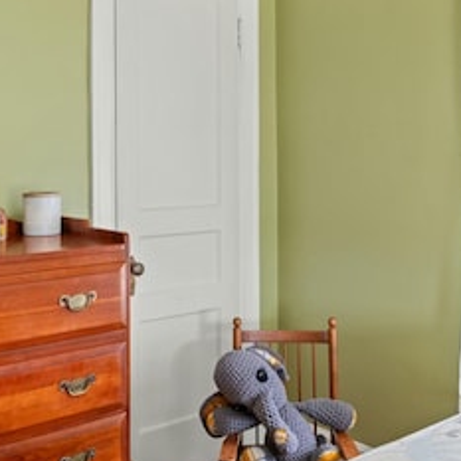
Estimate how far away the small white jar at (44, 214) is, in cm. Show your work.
Edge pixels: (42, 191), (42, 237)
Real size ≈ 14.9 cm
Apparent size = 237 - 191 = 46 px
Focal length ≈ 730 px
Depth = focal length · real size / apparent size = 730 · 14.9 / 46 = 236.5 cm
